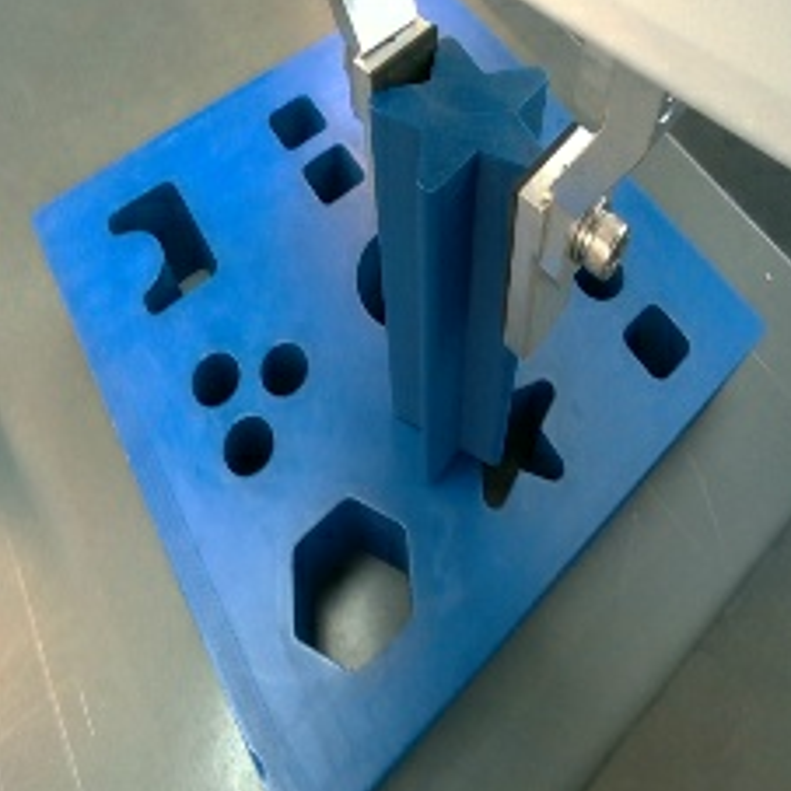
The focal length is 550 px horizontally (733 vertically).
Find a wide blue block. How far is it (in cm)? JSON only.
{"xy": [295, 484], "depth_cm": 19.5}
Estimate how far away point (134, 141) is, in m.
0.32
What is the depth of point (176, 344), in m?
0.21
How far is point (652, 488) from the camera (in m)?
0.25
